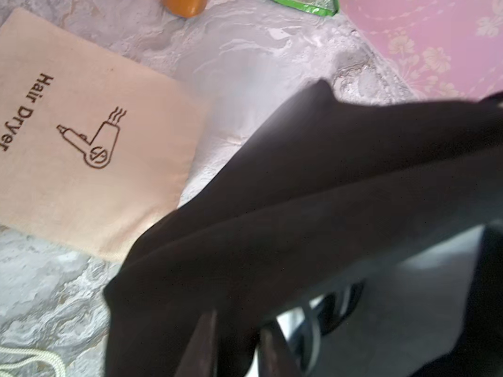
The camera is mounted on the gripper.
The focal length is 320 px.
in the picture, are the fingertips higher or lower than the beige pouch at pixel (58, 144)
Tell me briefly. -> The fingertips are lower in the picture.
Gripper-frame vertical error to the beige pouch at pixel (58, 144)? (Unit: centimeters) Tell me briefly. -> It's 6.0 cm down.
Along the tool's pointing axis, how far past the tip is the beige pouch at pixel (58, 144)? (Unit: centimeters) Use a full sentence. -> Ignoring sideways offset, the beige pouch at pixel (58, 144) is ahead of the fingertips along the tool axis by 23.8 cm.
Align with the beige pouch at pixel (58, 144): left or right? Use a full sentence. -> To center on the beige pouch at pixel (58, 144), the arm must translate left.
